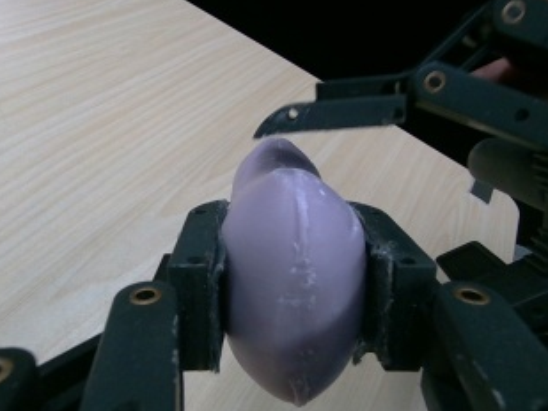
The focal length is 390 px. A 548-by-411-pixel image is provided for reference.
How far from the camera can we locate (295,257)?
7.4 cm

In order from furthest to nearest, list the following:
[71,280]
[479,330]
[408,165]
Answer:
[408,165], [71,280], [479,330]

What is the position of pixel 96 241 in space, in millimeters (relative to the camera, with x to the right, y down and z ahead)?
(-121, 25, 256)

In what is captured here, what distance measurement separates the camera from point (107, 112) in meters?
0.34

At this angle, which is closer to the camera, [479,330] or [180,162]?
[479,330]

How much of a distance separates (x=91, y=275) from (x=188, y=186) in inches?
4.14

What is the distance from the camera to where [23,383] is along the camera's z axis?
50 millimetres

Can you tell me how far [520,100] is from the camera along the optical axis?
0.11 meters

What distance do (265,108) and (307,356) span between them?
365 mm

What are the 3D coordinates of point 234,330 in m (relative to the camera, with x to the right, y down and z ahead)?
(-0.008, 0.027, 0.082)

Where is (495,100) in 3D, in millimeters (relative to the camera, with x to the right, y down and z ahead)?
(64, -31, 115)

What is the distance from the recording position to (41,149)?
0.29 metres

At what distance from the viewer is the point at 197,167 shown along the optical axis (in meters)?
0.33

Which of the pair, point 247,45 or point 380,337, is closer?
point 380,337

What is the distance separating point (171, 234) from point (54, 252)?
3.04 inches

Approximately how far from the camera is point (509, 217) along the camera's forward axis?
1.386 ft

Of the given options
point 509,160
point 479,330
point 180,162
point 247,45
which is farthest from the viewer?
point 247,45

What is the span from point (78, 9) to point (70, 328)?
388 mm

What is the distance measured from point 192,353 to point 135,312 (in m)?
0.02

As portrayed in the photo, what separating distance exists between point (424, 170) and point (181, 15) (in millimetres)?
363

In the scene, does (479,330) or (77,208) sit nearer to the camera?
(479,330)

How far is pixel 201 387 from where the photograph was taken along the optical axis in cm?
22.0

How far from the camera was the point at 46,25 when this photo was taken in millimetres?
397
